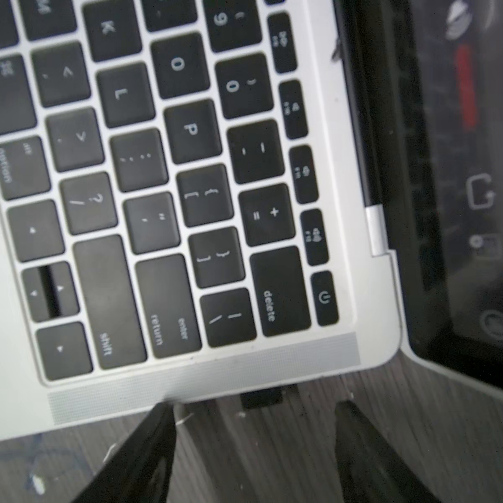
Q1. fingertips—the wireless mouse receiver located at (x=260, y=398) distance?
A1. Around 5 millimeters.

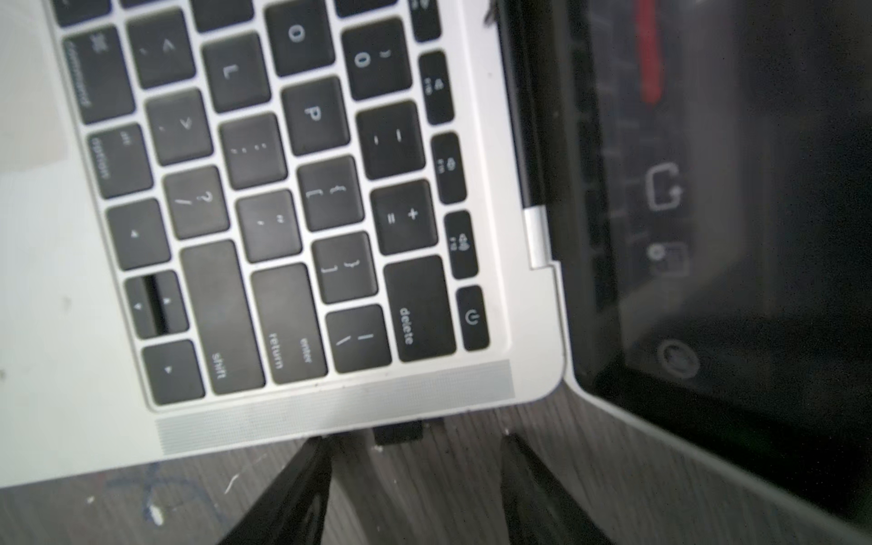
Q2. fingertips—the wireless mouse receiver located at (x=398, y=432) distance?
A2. Around 11 millimeters.

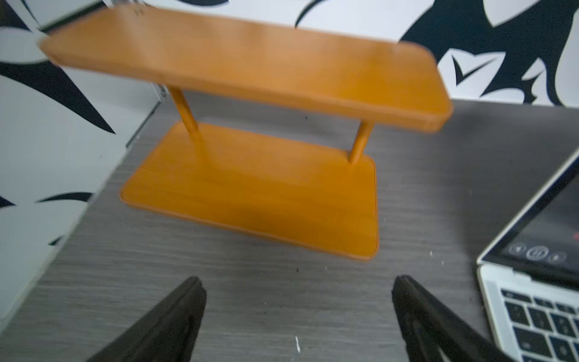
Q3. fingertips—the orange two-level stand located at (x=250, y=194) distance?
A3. Around 149 millimeters.

